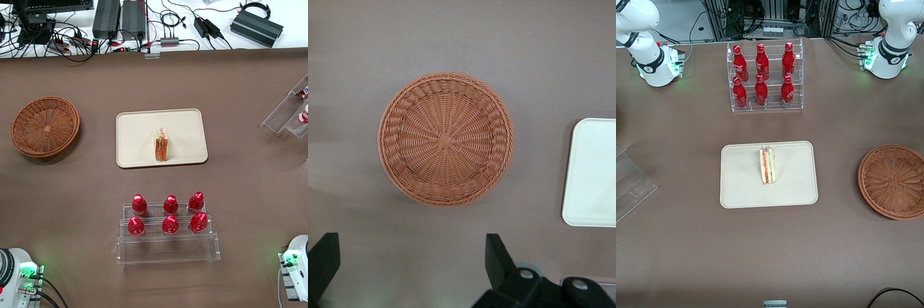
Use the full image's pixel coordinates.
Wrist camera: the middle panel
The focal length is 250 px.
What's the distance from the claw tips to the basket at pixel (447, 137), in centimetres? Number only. 42.6
